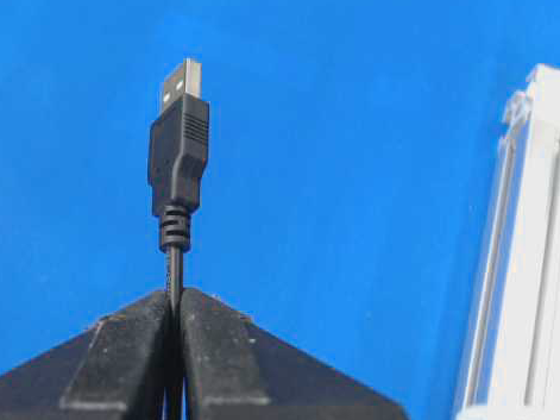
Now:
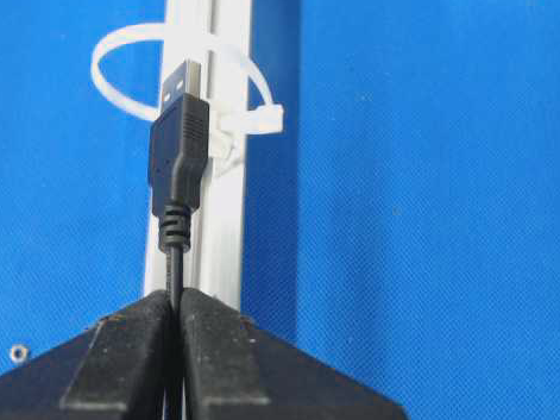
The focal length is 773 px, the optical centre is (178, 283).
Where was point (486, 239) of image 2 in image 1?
out of view
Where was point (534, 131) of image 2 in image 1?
out of view
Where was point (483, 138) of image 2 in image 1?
out of view
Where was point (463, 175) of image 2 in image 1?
out of view
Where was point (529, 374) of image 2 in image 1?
out of view
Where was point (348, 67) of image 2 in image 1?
out of view
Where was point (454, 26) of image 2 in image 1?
out of view
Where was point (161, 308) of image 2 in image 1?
on the gripper
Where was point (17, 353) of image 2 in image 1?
out of view
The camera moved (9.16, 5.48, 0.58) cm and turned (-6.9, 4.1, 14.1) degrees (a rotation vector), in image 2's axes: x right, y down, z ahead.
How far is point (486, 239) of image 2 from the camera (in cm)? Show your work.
Match in image 1: out of view, so can't triangulate
Depth by eye ≈ 27.3 cm
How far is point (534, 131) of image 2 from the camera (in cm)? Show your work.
Match in image 1: out of view, so can't triangulate
Depth by eye ≈ 28.9 cm
